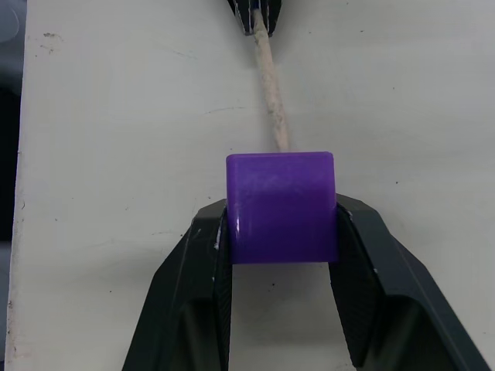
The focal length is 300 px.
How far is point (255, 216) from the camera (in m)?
0.080
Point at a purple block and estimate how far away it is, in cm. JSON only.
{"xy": [281, 206], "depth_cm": 8.0}
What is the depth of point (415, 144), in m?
0.113
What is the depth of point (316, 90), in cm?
11.6
